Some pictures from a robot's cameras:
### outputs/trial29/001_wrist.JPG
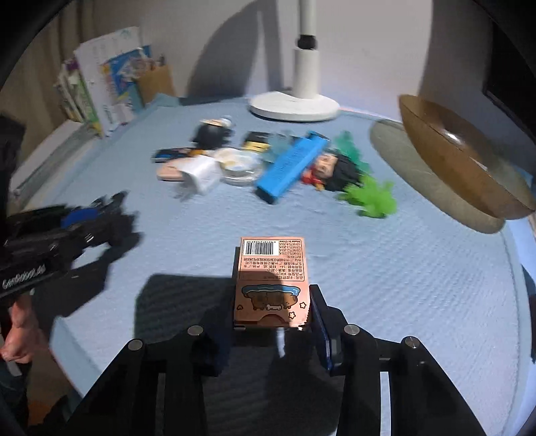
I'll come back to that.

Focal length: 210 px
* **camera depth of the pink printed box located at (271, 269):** 11.8 cm.
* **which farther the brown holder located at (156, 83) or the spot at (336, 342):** The brown holder located at (156, 83).
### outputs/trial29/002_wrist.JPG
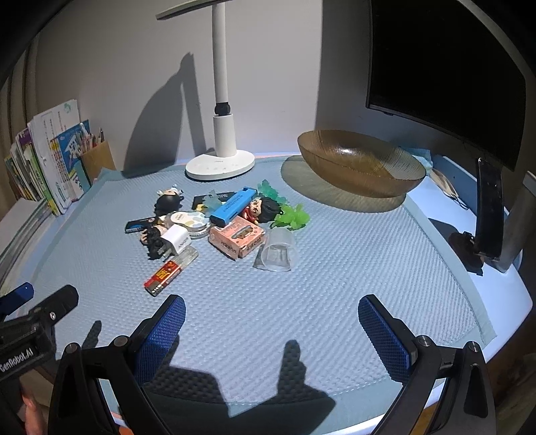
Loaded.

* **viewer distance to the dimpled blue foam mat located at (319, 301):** 20.2 cm.
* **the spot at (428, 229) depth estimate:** 27.8 cm.
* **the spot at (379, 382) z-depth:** 13.2 cm.
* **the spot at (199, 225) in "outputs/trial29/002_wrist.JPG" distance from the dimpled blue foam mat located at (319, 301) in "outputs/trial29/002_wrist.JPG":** 17.6 cm.
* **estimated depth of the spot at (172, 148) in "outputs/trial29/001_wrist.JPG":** 25.6 cm.
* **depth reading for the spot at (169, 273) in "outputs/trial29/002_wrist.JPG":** 21.3 cm.
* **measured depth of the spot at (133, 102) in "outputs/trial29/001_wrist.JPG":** 38.2 cm.
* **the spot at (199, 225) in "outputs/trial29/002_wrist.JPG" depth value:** 26.3 cm.
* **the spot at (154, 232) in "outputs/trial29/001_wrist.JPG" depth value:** 16.9 cm.
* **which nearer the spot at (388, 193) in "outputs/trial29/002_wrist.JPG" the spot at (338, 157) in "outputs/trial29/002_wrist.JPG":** The spot at (388, 193) in "outputs/trial29/002_wrist.JPG".
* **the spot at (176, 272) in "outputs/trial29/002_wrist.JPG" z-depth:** 21.9 cm.
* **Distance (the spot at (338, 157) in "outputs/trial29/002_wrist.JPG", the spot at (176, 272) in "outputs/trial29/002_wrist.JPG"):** 43.0 cm.
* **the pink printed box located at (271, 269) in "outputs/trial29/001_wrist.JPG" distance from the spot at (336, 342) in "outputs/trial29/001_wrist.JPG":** 5.8 cm.
